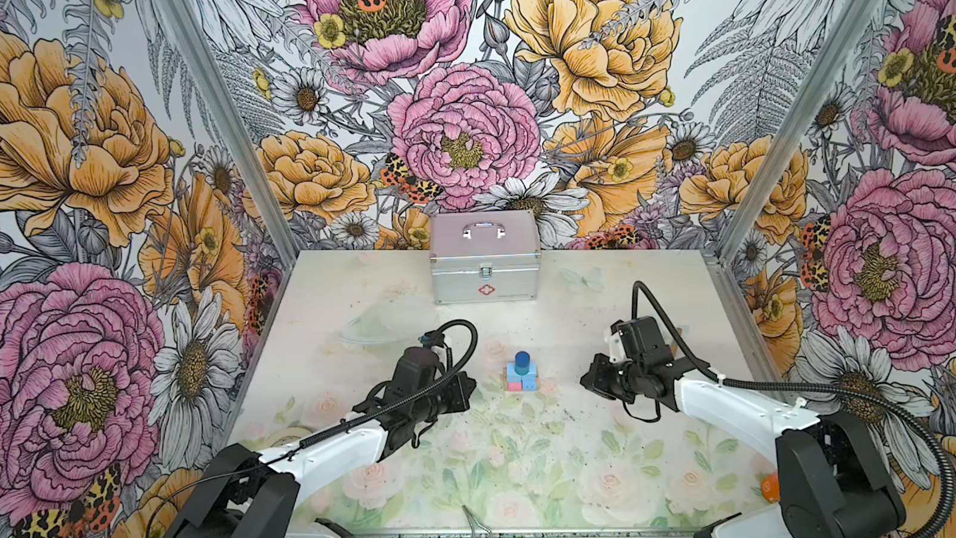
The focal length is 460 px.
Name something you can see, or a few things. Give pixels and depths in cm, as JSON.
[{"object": "silver aluminium case", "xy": [475, 260], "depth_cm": 103.2}]
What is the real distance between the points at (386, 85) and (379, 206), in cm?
30.9
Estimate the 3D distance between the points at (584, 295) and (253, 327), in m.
0.803
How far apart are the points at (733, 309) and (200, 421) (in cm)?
122.3
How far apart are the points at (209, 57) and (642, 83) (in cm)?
84.0
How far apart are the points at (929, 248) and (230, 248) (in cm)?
127.0
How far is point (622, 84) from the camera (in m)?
0.930
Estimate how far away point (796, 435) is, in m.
0.468
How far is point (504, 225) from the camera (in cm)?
104.4
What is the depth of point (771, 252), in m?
1.092
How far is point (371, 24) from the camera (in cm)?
83.7
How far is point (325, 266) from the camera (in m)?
1.202
